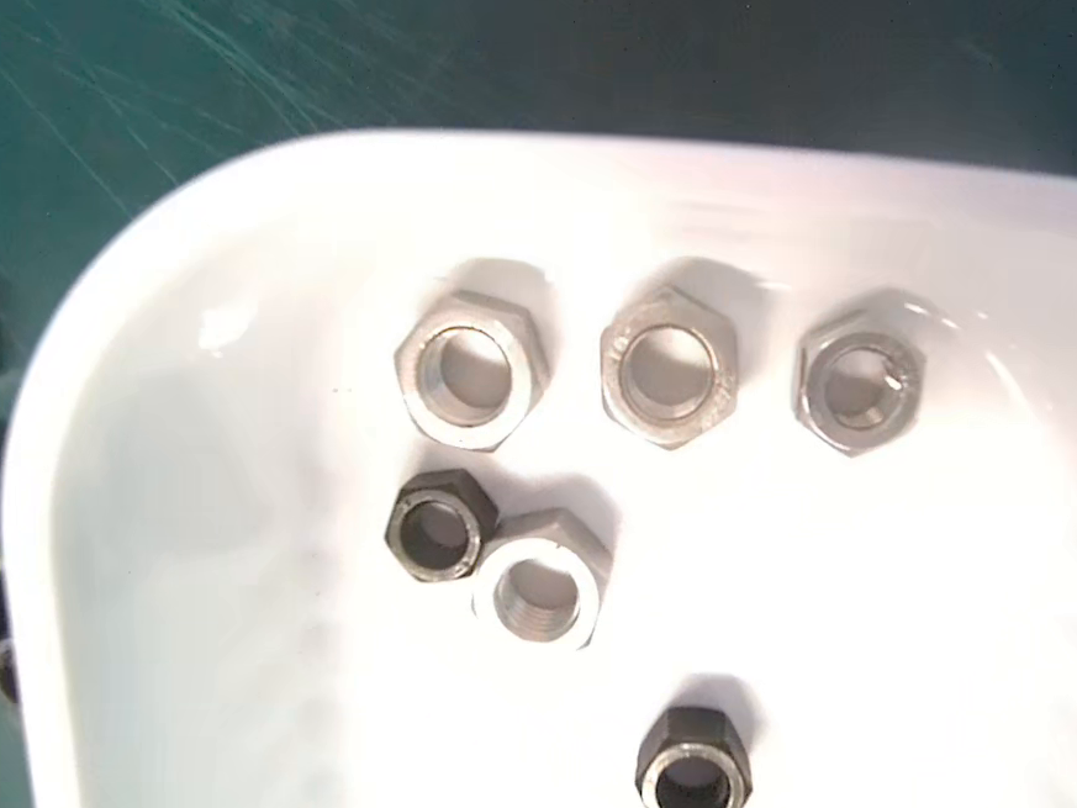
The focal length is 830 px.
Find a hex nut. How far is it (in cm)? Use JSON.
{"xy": [475, 338], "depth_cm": 14.7}
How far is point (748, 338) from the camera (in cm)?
15.1
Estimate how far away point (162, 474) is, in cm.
11.6
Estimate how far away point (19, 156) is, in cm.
15.1
